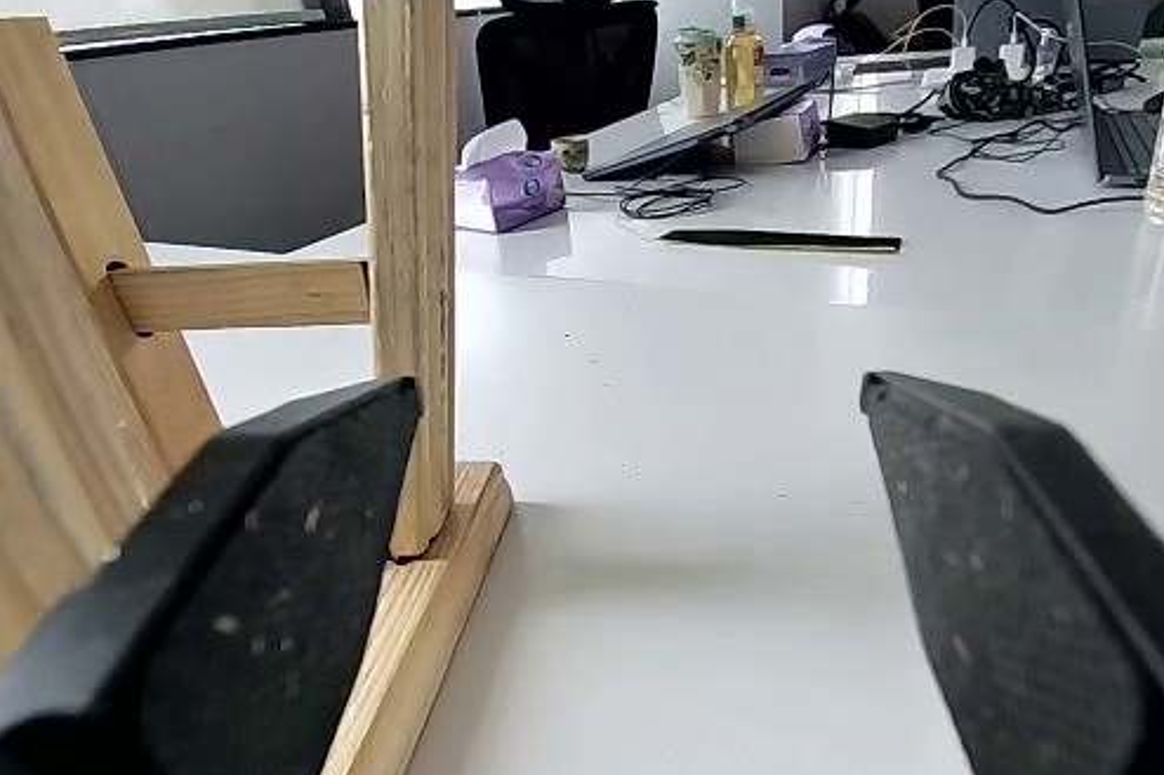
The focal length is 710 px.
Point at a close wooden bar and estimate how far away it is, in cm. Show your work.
Location: (404, 57)
Edge pixels: (371, 262), (453, 262)
Span in the image = 453 − 371 = 82 px
True span ≈ 2.5 cm
Distance = focal length × true span / span in the image = 710 × 2.5 / 82 = 21.6 cm
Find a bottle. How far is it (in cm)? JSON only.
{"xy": [743, 50], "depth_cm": 118.5}
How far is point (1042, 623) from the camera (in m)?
0.062
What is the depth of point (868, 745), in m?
0.223
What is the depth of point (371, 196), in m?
0.225
